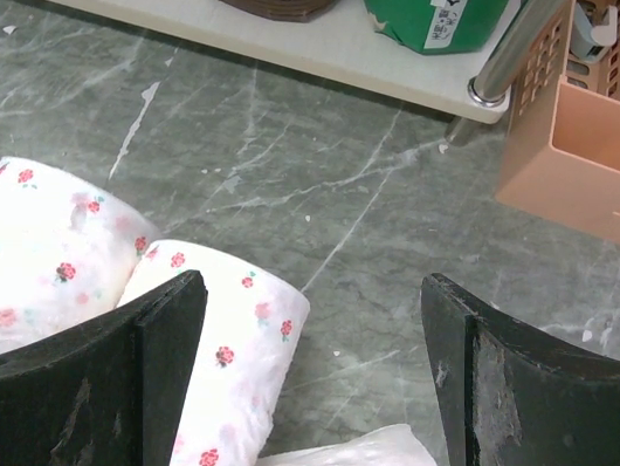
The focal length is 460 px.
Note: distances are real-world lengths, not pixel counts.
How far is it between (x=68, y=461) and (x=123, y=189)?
325 millimetres

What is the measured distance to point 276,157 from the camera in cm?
39.0

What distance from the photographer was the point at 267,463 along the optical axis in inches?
10.21

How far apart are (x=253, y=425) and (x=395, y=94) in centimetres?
26.0

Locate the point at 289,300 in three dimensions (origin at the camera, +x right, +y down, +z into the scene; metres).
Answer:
(-0.011, 0.038, 0.259)

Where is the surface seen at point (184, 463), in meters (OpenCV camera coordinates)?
(-0.057, 0.105, 0.213)

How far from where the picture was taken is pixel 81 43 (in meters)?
0.416

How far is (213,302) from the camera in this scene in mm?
238

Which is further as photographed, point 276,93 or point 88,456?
point 276,93

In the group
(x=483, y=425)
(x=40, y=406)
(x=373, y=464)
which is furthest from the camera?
(x=373, y=464)

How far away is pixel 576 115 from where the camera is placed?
1.146 ft

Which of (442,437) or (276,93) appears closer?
(442,437)

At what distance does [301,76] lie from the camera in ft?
1.384

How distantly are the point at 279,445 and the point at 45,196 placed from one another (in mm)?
212

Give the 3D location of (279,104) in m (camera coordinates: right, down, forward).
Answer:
(-0.027, -0.114, 0.409)

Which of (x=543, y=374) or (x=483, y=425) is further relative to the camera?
(x=483, y=425)

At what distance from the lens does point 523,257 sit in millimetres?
375

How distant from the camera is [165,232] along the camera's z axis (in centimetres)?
35.9

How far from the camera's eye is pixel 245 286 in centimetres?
24.4

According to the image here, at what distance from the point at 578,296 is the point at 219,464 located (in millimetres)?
307

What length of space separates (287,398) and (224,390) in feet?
0.346

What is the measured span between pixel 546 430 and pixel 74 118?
0.415 metres

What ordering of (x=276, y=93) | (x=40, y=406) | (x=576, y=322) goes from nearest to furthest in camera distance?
(x=40, y=406) < (x=576, y=322) < (x=276, y=93)
